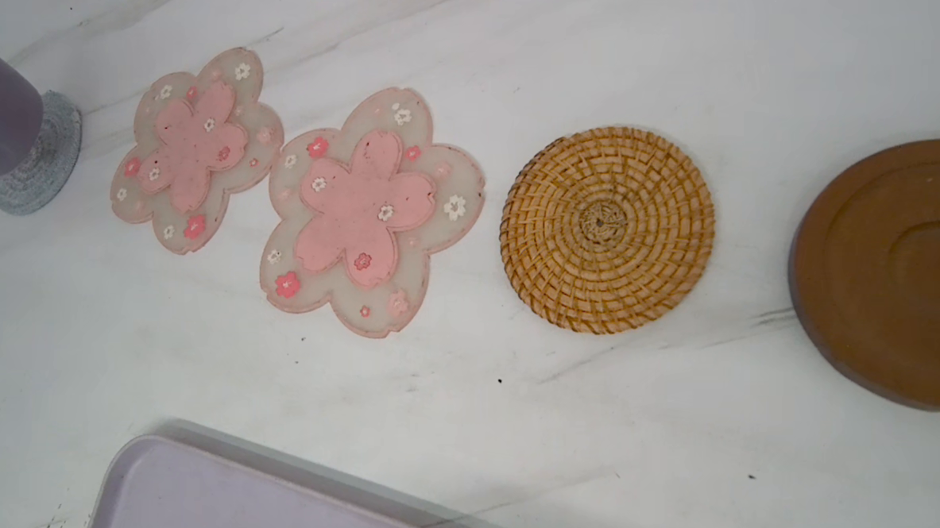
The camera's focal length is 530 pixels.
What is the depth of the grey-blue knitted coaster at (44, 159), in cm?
43.0
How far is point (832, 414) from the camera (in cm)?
23.0
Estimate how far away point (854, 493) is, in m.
0.221
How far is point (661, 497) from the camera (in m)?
0.245
